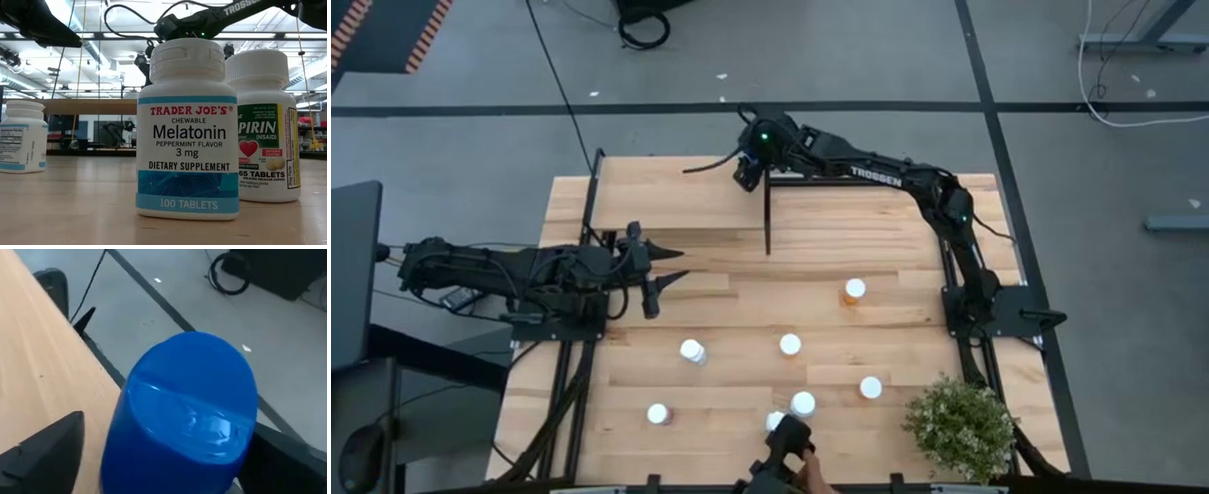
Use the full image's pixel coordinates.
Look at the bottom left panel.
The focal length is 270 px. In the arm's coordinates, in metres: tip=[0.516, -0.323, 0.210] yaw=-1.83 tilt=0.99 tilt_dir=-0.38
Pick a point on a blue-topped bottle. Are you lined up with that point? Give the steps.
Blue-topped bottle: at (188, 411)
Spot straight below the gripper: (158, 421)
Offset right in the image ≈ 0.000 m
Offset up in the image ≈ -0.011 m (measured parallel to the ground, though from here the point appears above the landing spot)
Image right, in the arm's axes = (cos(yaw), sin(yaw)) = (cos(-1.83), sin(-1.83)) = (-0.256, -0.967)
Image up, in the arm's axes = (-sin(yaw), cos(yaw)) = (0.967, -0.256)
Move = offset right · image right + offset up · image up = 0.000 · (-0.256, -0.967) + (-0.011) · (0.967, -0.256) = (-0.011, 0.003) m
Target = tip + move = (0.516, -0.323) + (-0.011, 0.003) = (0.505, -0.320) m
Distance to move = √((-0.011)² + 0.003²) = 0.011 m
Lined up (within 0.02 m)? 0.011 < 0.02, so yes
